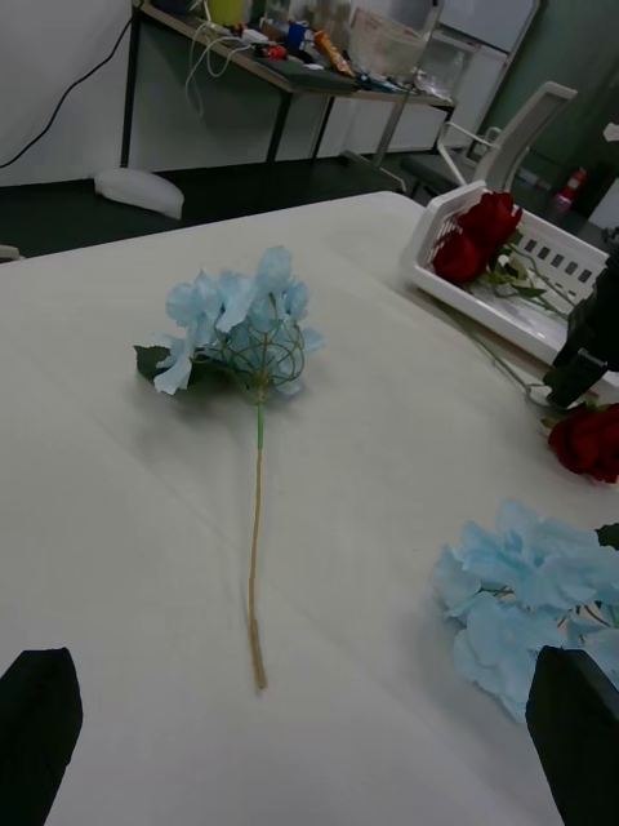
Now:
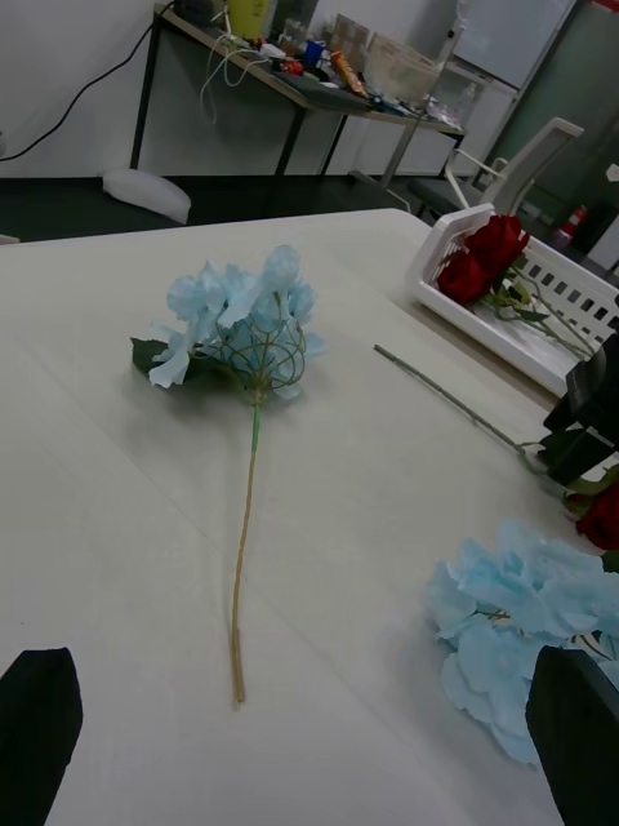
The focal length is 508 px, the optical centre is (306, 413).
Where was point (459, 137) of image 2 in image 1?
[450, 109]
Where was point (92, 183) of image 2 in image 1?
[84, 186]
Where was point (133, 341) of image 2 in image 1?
[136, 349]
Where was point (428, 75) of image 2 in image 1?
[415, 47]
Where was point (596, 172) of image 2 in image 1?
[593, 132]
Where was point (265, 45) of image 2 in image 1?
[246, 31]
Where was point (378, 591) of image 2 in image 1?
[388, 575]
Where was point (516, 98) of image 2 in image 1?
[507, 63]
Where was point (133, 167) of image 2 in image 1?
[123, 165]
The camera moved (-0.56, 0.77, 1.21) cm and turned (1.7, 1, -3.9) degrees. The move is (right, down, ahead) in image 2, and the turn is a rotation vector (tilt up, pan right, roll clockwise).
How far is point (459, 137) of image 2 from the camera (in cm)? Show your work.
In image 1: (450, 109)
Lens distortion: small
With the camera's turn undone = (450, 109) rotated by (-1.7, -1, 3.9) degrees = (458, 140)
Shift in y = 140 - 137 = 3 px, too small to triangulate
Depth ≈ 289.8 cm
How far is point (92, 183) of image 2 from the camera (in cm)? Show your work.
In image 1: (84, 186)
Lens distortion: small
With the camera's turn undone = (84, 186) rotated by (-1.7, -1, 3.9) degrees = (92, 188)
Shift in y = 188 - 183 = 5 px, too small to triangulate
Depth ≈ 220.0 cm
